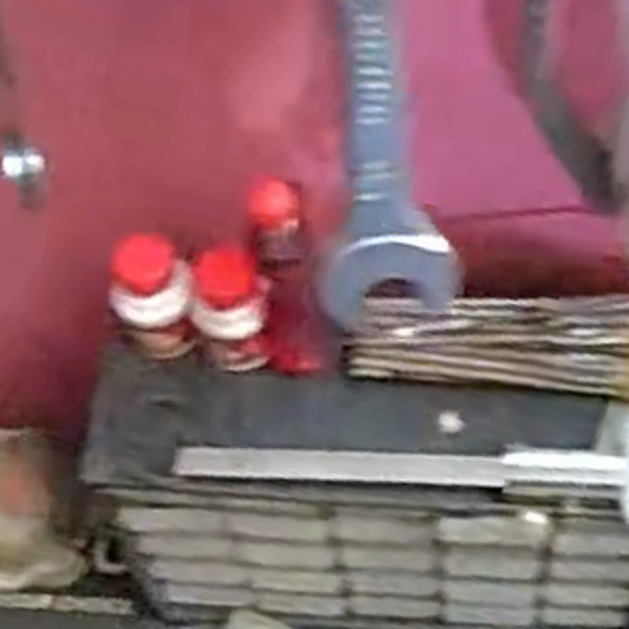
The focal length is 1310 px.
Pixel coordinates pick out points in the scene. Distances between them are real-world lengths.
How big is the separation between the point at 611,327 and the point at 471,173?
0.162 meters

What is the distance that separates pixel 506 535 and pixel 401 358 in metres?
0.103

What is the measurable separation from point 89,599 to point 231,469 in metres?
0.227

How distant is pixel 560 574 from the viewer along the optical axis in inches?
27.27

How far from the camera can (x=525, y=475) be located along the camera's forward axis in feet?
2.040

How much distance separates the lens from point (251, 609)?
78.0cm

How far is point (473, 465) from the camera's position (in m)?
0.628

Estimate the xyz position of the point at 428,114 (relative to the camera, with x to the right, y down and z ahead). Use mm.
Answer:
(64, -112, 743)

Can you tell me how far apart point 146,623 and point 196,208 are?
0.911 ft

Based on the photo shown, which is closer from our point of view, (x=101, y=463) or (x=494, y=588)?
(x=101, y=463)

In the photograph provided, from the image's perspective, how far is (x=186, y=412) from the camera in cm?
66.1

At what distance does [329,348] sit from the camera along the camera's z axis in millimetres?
659

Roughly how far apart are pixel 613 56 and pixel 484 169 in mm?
292

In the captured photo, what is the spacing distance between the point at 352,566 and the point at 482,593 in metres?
0.078

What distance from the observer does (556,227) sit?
77.7 centimetres

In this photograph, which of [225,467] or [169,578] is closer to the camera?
[225,467]

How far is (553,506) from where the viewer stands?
0.617 metres

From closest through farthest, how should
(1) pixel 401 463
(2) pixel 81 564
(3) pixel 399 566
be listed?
(1) pixel 401 463 < (3) pixel 399 566 < (2) pixel 81 564

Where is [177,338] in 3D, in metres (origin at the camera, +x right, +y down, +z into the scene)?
(-0.069, 0.012, 0.664)

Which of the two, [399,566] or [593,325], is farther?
[399,566]

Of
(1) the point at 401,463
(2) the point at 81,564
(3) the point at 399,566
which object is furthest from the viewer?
(2) the point at 81,564

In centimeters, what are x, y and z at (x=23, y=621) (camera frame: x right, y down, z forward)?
(-18.4, 19.3, 81.3)

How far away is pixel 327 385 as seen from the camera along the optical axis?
663mm
